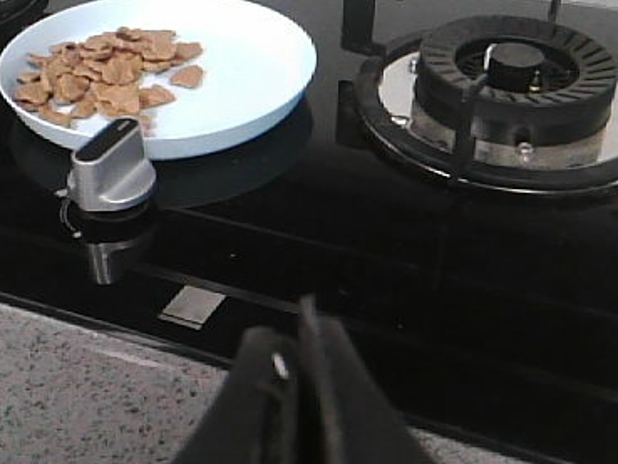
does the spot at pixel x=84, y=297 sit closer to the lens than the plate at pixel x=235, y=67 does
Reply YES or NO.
YES.
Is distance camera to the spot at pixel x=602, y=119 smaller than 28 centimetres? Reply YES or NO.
NO.
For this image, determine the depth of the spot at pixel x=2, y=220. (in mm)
392 millimetres.
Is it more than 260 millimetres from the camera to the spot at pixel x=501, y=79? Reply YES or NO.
YES.
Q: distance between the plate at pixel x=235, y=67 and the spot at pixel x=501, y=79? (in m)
0.159 metres.
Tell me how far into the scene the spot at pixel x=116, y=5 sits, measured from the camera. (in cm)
53.4 centimetres.
